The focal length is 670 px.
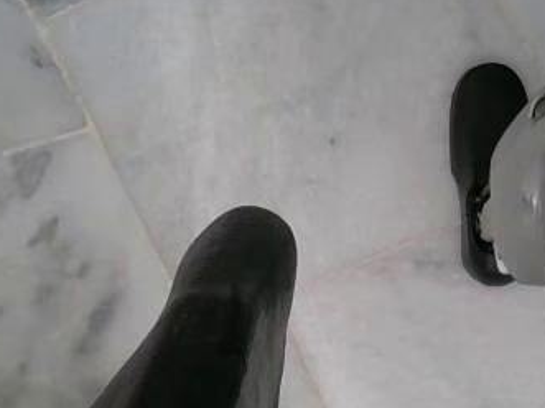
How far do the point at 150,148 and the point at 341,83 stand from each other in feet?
0.610

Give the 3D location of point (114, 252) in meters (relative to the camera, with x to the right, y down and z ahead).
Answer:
(-0.147, 0.047, 0.663)

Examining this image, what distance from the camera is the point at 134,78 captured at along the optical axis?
63.8cm

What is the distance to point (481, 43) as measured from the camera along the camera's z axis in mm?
575

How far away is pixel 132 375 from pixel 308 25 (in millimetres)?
565

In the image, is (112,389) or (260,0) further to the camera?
(260,0)

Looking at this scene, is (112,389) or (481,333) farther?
(481,333)

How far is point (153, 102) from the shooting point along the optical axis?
638mm

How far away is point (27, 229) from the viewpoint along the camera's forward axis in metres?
0.676

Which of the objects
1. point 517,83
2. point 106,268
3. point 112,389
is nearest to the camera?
point 112,389

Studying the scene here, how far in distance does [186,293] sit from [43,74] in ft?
2.027

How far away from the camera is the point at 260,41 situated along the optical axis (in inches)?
24.14

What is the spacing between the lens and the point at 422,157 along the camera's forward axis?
0.598 m

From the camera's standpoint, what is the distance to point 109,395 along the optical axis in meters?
0.069

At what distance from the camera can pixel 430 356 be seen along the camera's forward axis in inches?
24.31

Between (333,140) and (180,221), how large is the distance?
0.533 feet

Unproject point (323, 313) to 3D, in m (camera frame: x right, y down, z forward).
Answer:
(0.049, 0.104, 0.633)

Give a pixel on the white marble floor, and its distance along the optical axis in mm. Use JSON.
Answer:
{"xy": [288, 46], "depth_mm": 609}
